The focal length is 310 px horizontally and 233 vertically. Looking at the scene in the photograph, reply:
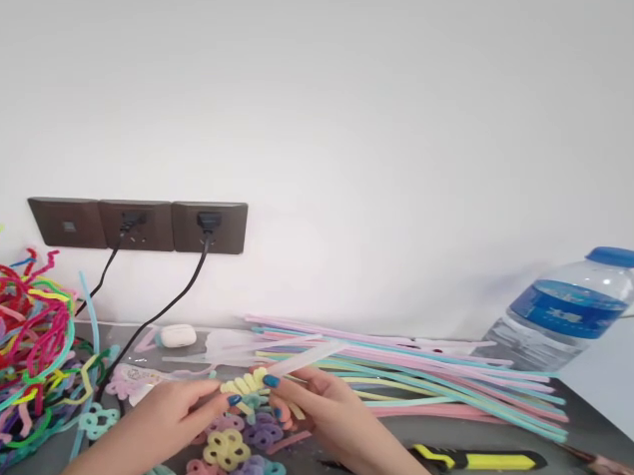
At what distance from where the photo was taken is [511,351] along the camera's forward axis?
17.80 inches

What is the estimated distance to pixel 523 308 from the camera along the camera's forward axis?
16.96 inches

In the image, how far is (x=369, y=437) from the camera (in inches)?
9.68

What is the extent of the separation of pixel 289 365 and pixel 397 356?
16.2 cm

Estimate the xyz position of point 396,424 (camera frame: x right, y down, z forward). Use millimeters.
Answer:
(84, 265, 357)

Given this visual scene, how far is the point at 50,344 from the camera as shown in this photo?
9.02 inches

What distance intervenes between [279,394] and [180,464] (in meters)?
0.146

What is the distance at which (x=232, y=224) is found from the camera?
34.6 cm

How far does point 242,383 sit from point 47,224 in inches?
12.70

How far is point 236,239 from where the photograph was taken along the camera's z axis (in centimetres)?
35.5

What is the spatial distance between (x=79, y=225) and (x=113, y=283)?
0.139 meters

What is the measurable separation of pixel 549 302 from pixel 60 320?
49.6 cm

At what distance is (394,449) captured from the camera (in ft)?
0.811

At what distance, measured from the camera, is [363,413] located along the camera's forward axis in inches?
10.50

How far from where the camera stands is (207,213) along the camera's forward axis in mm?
335

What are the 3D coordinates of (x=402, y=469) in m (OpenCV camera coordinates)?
(0.062, 0.224, 0.240)

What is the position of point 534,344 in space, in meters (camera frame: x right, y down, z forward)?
(0.227, 0.162, 0.442)
